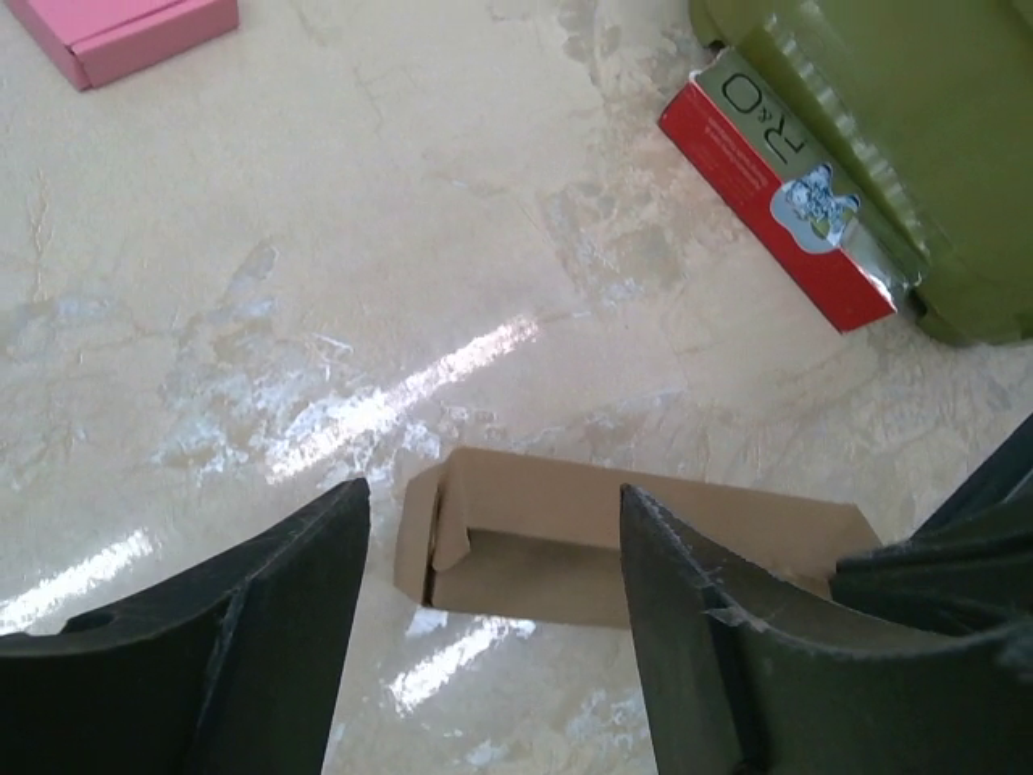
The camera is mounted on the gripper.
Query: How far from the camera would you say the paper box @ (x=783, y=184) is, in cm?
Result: 36.9 centimetres
